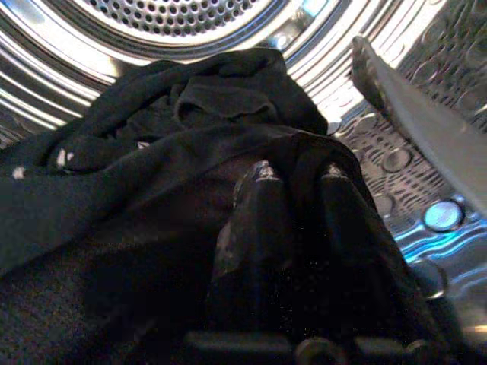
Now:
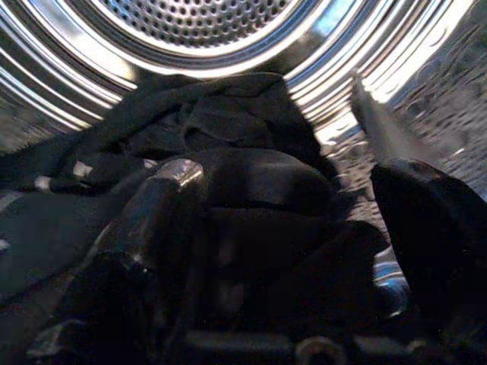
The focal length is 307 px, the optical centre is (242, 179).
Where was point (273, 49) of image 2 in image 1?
[264, 30]
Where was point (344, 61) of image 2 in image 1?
[341, 34]
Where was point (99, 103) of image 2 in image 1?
[80, 102]
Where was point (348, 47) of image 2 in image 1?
[343, 20]
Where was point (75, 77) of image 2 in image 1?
[56, 77]
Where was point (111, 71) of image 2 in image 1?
[94, 68]
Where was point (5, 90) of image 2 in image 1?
out of view
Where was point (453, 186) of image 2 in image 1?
on the gripper
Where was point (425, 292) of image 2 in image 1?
on the gripper
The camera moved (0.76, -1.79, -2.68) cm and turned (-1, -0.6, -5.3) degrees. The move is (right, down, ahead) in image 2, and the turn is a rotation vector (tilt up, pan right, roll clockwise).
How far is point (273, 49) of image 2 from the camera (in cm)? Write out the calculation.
Match in image 1: (264, 30)
Lens distortion: small
Without the rotation = (264, 30) rotated by (1, 0.6, 5.3) degrees = (281, 26)
Disparity in y = 26 − 49 = -23 px
Pixels from centre = 26 − 179 = -153 px
Depth = (focal length × move down − pixels from centre × move ahead) / disparity = (307 × (-1.79) − (-153) × (-2.68)) / (-23) = (-549.53 − 410.04) / (-23) = -959.57 / (-23) = 41.7 cm
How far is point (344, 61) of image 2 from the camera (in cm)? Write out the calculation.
Match in image 1: (341, 34)
Lens distortion: small
Without the rotation = (341, 34) rotated by (1, 0.6, 5.3) degrees = (359, 37)
Disparity in y = 37 − 61 = -24 px
Pixels from centre = 37 − 179 = -142 px
Depth = (focal length × move down − pixels from centre × move ahead) / disparity = (307 × (-1.79) − (-142) × (-2.68)) / (-24) = (-549.53 − 380.56) / (-24) = -930.09 / (-24) = 38.8 cm
